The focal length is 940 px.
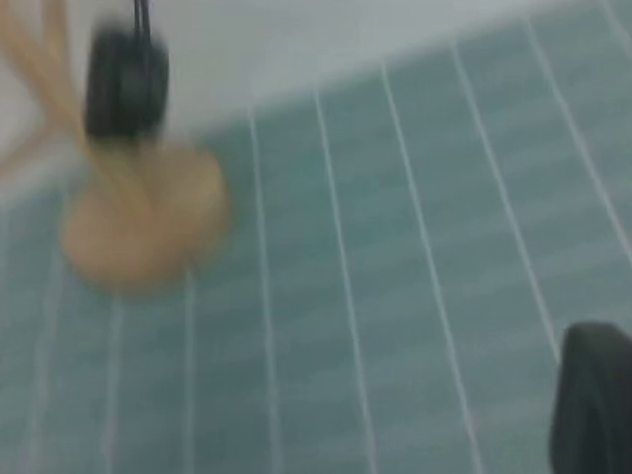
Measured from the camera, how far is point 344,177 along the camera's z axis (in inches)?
17.68

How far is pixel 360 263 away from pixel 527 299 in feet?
0.24

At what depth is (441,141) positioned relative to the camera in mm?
449

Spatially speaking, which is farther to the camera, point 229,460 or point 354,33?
point 354,33

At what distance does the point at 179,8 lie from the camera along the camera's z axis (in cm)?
51.8

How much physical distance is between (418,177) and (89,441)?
7.40 inches

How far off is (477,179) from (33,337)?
0.717 feet

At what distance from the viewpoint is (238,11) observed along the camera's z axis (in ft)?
1.71

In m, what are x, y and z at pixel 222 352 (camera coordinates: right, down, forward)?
(-0.040, 0.050, 0.409)

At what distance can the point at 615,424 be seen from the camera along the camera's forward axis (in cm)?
9.1

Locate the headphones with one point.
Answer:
[125,77]

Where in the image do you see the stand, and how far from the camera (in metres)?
(144, 227), 0.453 metres

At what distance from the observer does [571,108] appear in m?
0.44

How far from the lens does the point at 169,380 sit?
1.339ft

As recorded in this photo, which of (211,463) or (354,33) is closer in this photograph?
(211,463)

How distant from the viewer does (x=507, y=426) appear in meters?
0.37

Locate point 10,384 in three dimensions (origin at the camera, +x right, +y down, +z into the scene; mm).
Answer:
(-140, 67, 429)

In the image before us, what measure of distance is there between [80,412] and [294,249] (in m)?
0.12
